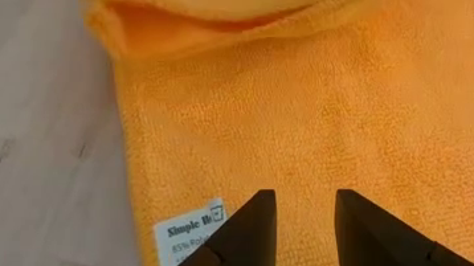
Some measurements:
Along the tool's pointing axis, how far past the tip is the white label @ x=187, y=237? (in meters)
0.023 meters
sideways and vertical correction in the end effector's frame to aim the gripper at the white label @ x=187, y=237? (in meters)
0.038 meters left; 0.026 meters down
